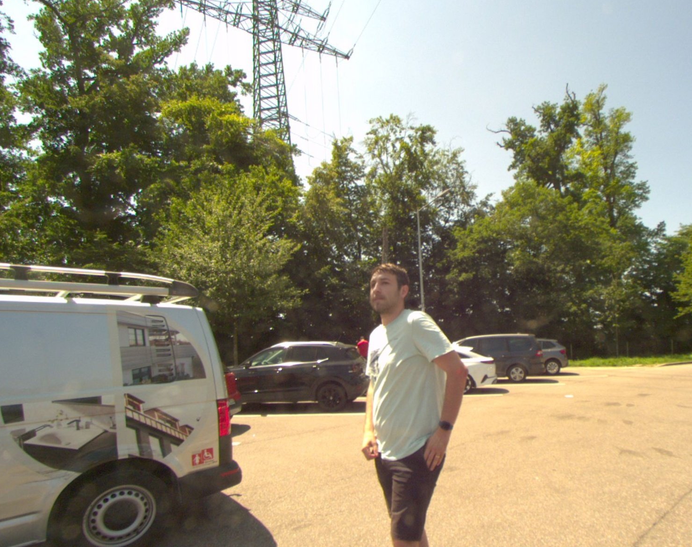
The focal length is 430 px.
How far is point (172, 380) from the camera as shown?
3546mm

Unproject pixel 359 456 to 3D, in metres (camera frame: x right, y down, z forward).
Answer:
(0.08, 0.96, 2.14)

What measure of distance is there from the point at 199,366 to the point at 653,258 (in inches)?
1546

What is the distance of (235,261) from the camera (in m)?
19.2

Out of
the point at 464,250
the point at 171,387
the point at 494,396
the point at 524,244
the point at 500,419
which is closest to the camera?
the point at 171,387

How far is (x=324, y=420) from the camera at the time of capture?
29.7 ft

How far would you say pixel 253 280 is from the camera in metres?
17.4

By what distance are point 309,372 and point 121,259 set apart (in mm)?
17968

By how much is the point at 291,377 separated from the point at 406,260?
2146 cm

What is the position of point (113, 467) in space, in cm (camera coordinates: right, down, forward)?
(-161, 139, 316)

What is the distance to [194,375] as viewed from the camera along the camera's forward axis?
3625 mm

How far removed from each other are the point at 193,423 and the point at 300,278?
20765 millimetres

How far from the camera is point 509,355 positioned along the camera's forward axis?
13.6 meters

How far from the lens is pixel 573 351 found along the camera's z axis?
29.1 m

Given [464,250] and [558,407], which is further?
[464,250]

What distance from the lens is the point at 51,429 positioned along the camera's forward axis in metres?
3.05

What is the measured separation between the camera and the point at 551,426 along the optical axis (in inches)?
276

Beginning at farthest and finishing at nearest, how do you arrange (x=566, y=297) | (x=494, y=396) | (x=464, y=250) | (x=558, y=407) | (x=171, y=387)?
(x=464, y=250)
(x=566, y=297)
(x=494, y=396)
(x=558, y=407)
(x=171, y=387)

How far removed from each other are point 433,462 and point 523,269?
24859mm

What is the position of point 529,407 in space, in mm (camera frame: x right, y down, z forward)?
(4333, 3084, 9078)

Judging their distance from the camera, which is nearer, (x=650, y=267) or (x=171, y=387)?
(x=171, y=387)

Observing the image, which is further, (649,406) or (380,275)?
(380,275)

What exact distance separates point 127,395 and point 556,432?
633cm
